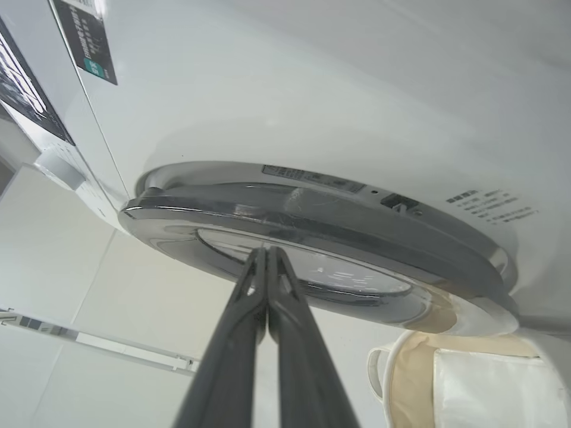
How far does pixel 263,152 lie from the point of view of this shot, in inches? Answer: 8.3 in
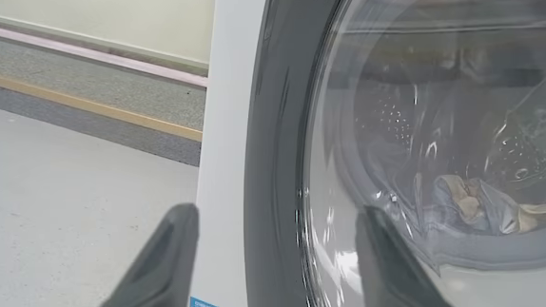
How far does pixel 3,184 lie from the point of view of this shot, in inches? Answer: 43.7 in
